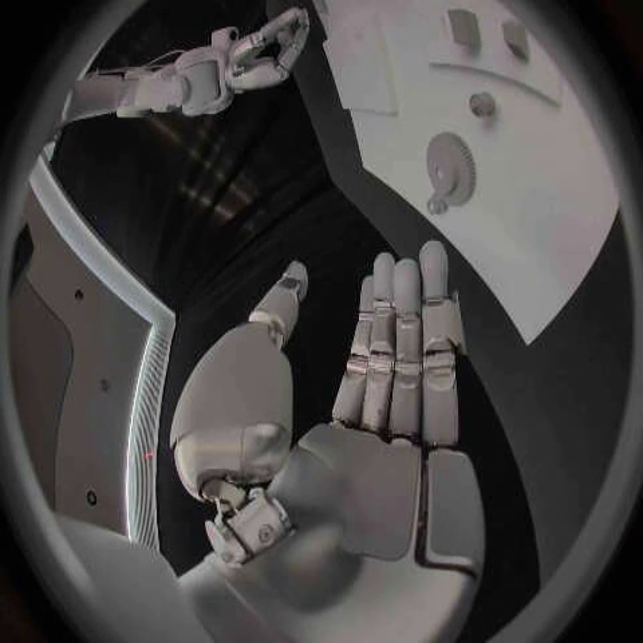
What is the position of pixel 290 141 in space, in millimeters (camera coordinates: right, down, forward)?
(-173, -731, 745)

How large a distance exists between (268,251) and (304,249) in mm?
248

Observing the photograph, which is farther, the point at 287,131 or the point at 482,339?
the point at 287,131

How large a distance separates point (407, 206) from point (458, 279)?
0.382ft

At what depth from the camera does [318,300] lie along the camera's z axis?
79.8cm

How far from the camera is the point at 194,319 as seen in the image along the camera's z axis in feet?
3.627

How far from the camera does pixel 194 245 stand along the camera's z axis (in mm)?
979

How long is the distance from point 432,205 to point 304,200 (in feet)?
3.285

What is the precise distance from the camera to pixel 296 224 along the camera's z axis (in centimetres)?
100.0

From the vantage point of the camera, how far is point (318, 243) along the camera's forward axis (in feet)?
2.986

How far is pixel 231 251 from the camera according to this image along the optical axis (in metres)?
1.098

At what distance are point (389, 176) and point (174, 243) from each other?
1274 millimetres

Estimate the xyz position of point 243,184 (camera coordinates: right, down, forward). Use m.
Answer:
(-0.444, -0.605, 0.839)

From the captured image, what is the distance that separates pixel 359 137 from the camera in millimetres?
259

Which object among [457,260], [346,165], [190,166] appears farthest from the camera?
[190,166]

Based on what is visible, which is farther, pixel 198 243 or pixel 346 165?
pixel 198 243

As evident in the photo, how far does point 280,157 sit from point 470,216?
97.2cm

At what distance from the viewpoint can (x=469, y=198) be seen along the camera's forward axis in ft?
0.397

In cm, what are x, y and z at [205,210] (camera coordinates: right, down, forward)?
(-69.1, -52.0, 86.3)

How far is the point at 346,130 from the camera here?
28.9 cm

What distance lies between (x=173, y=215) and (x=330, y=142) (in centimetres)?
98.8

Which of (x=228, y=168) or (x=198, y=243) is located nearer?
(x=228, y=168)

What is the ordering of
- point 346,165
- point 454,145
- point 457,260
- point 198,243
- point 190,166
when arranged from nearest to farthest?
point 454,145
point 457,260
point 346,165
point 190,166
point 198,243
